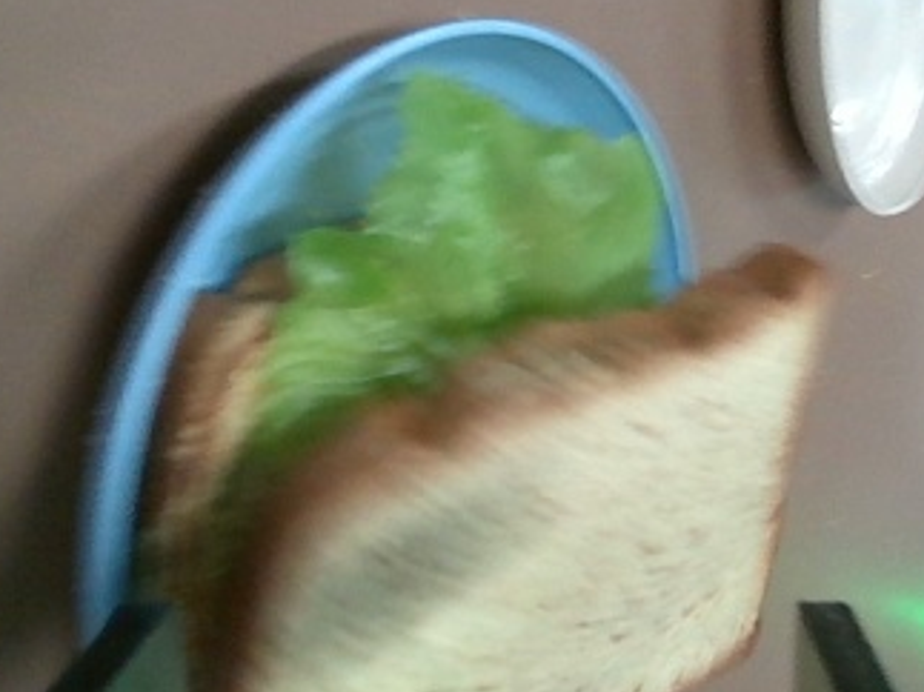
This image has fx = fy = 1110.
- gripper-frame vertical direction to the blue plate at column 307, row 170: up
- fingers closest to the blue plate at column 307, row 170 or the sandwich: sandwich
